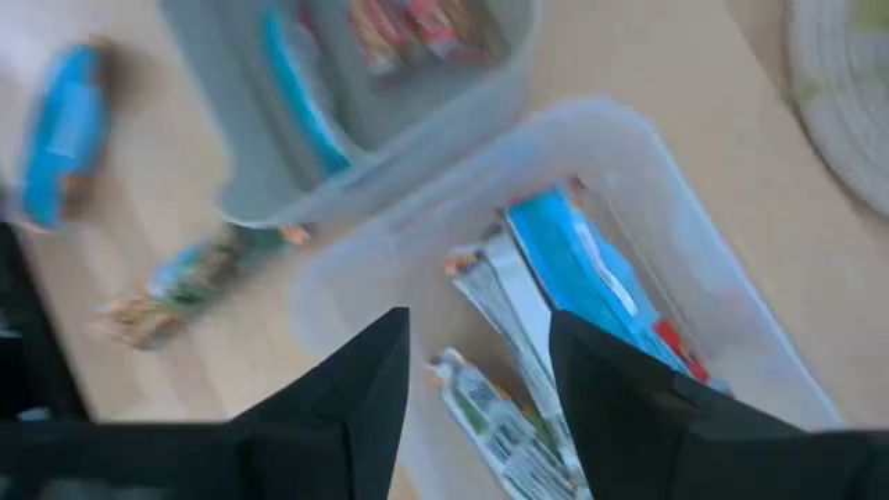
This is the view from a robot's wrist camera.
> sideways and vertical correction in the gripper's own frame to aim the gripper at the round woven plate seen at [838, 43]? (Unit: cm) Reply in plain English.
The gripper should go 14.5 cm to the right and 7.0 cm up.
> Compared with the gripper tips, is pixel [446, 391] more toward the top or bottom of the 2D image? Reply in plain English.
Pixel [446, 391] is nearer the bottom of the 2D image than the gripper tips.
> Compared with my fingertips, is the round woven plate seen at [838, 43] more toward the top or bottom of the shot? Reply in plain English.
The round woven plate seen at [838, 43] is nearer the top of the shot than the fingertips.
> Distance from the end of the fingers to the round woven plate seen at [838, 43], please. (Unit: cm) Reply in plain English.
Around 19.0 cm, I'd say.
